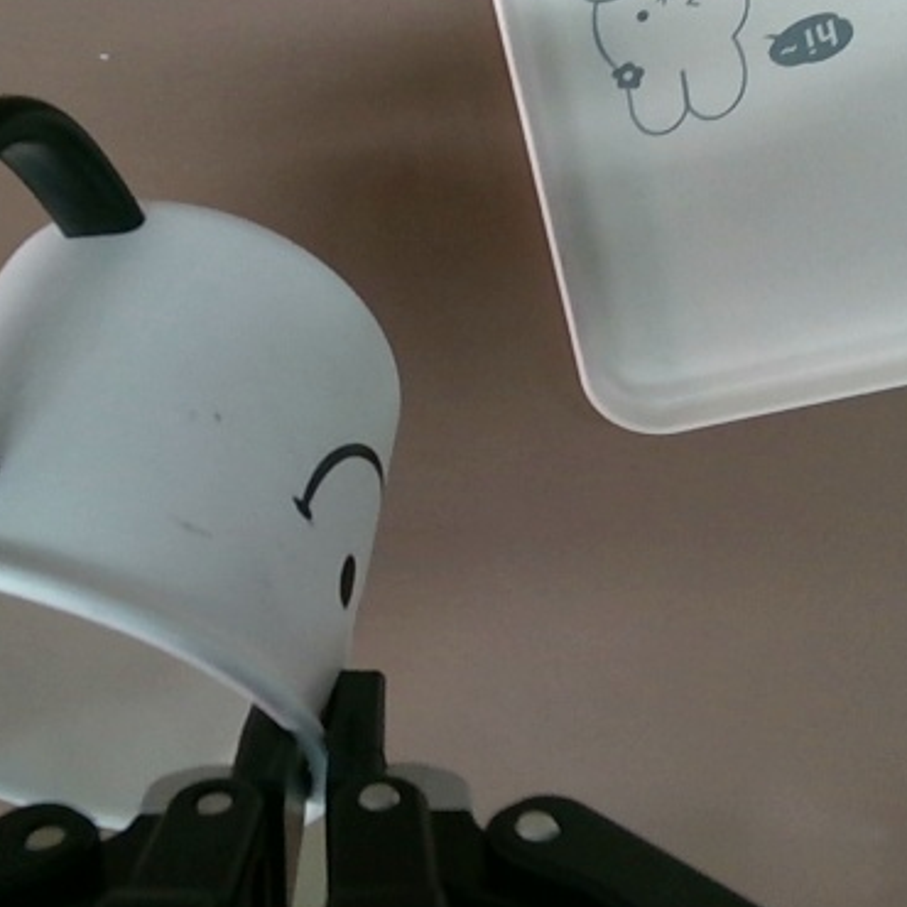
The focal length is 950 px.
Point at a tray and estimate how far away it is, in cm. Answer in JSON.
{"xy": [793, 13], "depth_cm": 32.3}
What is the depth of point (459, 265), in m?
0.373
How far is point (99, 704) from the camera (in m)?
0.190
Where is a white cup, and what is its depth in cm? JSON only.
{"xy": [138, 454], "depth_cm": 13.3}
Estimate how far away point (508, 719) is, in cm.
48.3
